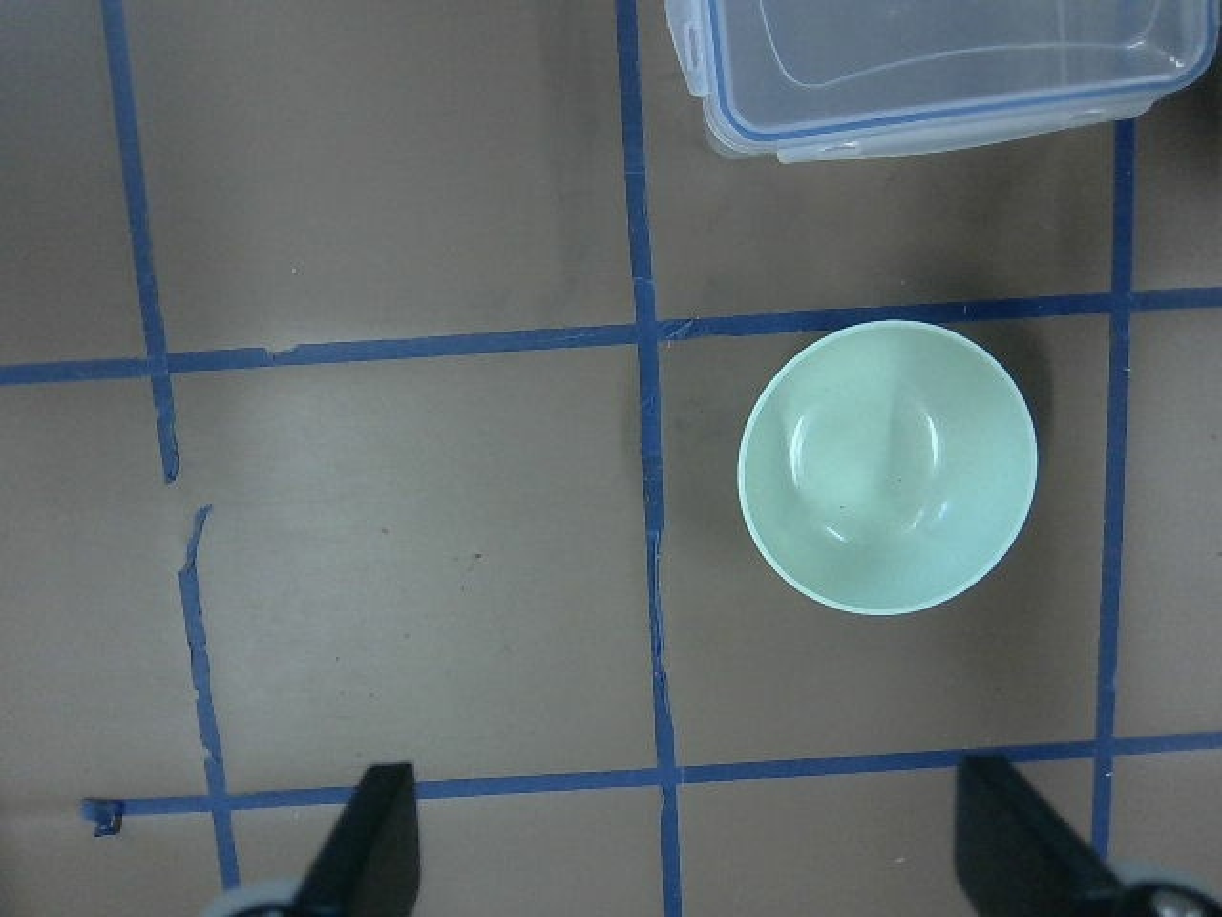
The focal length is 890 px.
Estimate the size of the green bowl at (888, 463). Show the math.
Physical span ≈ 13.2 cm
Opposite edges: (739, 468), (1035, 468)
Apparent span = 1035 − 739 = 296 px
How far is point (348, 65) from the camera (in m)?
0.420
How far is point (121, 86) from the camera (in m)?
0.421
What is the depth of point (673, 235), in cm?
43.4
